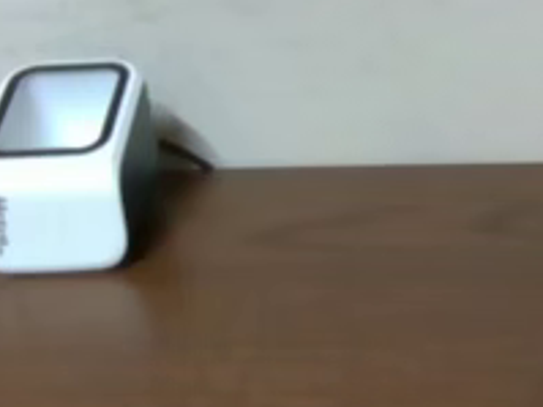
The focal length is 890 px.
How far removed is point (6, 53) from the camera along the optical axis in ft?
2.13

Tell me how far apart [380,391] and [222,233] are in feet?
0.63

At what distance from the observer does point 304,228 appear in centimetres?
55.1

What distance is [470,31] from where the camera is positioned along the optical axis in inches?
22.53

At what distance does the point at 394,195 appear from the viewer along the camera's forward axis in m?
0.58

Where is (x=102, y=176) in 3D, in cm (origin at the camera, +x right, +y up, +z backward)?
(-8.7, 1.3, -51.0)

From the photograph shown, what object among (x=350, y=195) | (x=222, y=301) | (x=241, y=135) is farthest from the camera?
(x=241, y=135)

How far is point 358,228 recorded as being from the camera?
542 millimetres

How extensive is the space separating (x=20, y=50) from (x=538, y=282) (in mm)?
383

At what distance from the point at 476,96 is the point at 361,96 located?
3.04 inches

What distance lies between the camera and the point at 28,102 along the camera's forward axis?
565 millimetres

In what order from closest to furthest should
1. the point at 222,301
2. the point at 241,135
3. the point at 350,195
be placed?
the point at 222,301 → the point at 350,195 → the point at 241,135

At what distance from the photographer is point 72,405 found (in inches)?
16.47

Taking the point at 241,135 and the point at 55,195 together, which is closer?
the point at 55,195

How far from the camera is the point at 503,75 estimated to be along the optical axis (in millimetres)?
579

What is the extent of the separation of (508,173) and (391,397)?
0.25 m

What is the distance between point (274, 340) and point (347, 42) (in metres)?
0.23

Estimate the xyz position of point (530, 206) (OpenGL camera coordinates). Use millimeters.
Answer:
(162, -1, -540)

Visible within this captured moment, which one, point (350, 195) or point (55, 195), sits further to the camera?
point (350, 195)

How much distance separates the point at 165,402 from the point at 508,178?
0.29 metres

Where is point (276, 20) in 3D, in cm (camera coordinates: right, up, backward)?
(0.7, 11.7, -59.8)

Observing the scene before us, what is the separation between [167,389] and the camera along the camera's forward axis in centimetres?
41.8
